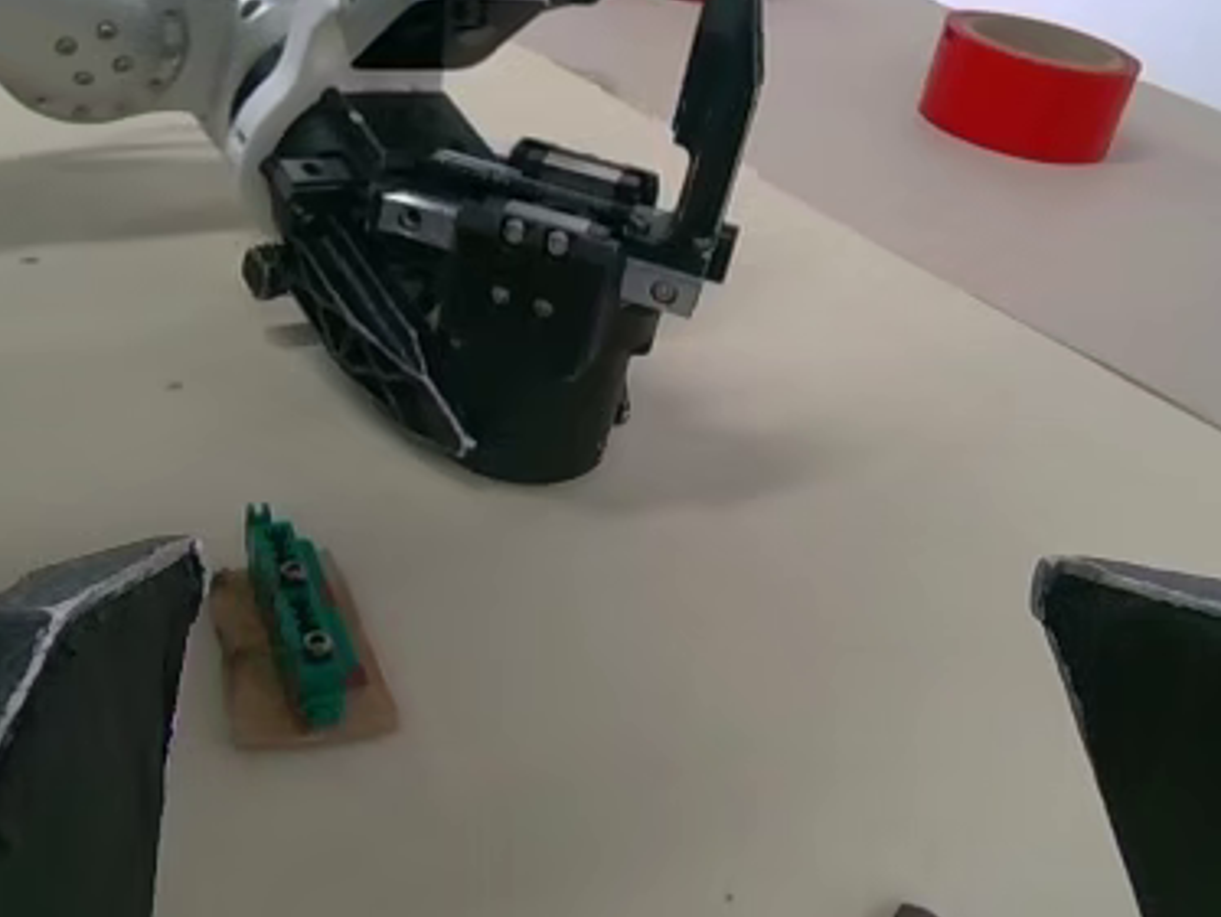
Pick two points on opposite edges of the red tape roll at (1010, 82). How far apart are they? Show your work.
Physical size ~ 9.0 cm
Opposite edges: (934, 57), (1116, 118)
Apparent size = sqrt((1116 - 934)**2 + (118 - 57)**2) = 192 px
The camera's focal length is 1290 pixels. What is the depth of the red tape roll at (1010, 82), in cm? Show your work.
Distance from the camera = focal length * physical size / apparent size = 1290 * 9.0 / 192 = 60.5 cm
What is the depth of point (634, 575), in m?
0.285
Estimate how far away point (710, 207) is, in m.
0.282
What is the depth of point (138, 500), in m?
0.277
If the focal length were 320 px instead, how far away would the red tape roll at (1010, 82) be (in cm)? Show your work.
Distance from the camera = focal length * physical size / apparent size = 320 * 9.0 / 192 = 15.0 cm
